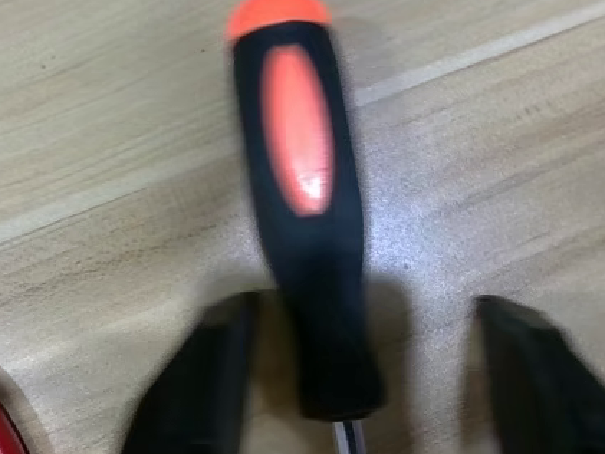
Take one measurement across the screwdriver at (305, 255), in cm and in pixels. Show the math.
True span ≈ 1.9 cm
Opposite edges: (268, 261), (362, 247)
Span in the image = √((362 - 268)² + (261 - 247)²) = 95 px
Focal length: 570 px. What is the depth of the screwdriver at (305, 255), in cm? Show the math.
Depth = focal length × true span / span in the image = 570 × 1.9 / 95 = 11.4 cm
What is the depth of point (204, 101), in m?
0.130
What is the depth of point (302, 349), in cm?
11.5
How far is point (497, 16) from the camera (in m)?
0.129
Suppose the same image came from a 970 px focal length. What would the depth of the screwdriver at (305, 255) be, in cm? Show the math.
Depth = focal length × true span / span in the image = 970 × 1.9 / 95 = 19.4 cm
